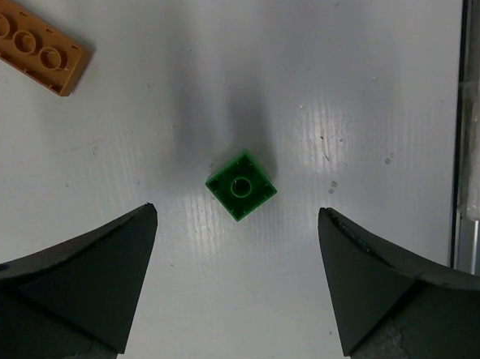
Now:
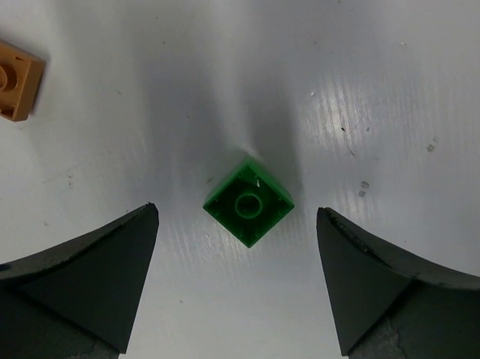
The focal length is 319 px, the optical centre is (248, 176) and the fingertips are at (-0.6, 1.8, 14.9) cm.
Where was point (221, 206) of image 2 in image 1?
[219, 185]
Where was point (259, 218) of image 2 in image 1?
[248, 198]
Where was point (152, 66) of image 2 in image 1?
[178, 68]
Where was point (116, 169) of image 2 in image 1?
[136, 147]
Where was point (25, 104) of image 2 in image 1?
[70, 84]
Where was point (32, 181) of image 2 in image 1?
[61, 148]
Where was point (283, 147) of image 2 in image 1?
[273, 146]
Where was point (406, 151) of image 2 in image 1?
[369, 161]
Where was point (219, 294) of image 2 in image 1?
[205, 261]
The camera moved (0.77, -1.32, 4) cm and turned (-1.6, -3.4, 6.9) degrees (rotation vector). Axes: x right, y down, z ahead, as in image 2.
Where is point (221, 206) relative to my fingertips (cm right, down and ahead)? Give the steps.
In image 1: (219, 185)
Lens distortion: small
With the camera's turn undone = (219, 185) rotated by (1.6, 3.4, -6.9) degrees = (239, 178)
Shift in y = 178 - 206 = -28 px
Pixels from centre = 178 - 176 = 2 px
Depth = (focal length * move down - pixels from centre * move ahead) / shift = (319 * (-1.32) - 2 * 4) / (-28) = (-421.08 - 8) / (-28) = -429.08 / (-28) = 15.3 cm
Right of the camera = (x - centre x) * depth / focal length = (221 - 248) * 15.3 / 319 = -1.3 cm
Down from the camera = (y - centre y) * depth / focal length = (206 - 176) * 15.3 / 319 = 1.4 cm
From the fingertips = (right, down, depth) - fingertips = (-1.3, 1.4, 15.3) - (-0.6, 1.8, 14.9) = (-0.7, -0.4, 0.4) cm
Is that point where the fingertips would close? yes
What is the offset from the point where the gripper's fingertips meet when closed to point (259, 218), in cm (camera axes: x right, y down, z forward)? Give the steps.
In image 1: (248, 198)
Lens distortion: small
With the camera's turn undone = (248, 198) rotated by (1.6, 3.4, -6.9) degrees = (269, 188)
Shift in y = 188 - 218 = -30 px
Pixels from centre = 188 - 176 = 12 px
Depth = (focal length * move down - pixels from centre * move ahead) / shift = (319 * (-1.32) - 12 * 4) / (-30) = (-421.08 - 48) / (-30) = -469.08 / (-30) = 15.6 cm
Right of the camera = (x - centre x) * depth / focal length = (259 - 248) * 15.6 / 319 = 0.5 cm
Down from the camera = (y - centre y) * depth / focal length = (218 - 176) * 15.6 / 319 = 2.1 cm
From the fingertips = (right, down, depth) - fingertips = (0.5, 2.1, 15.6) - (-0.6, 1.8, 14.9) = (1.1, 0.3, 0.7) cm
Is that point where the fingertips would close? yes
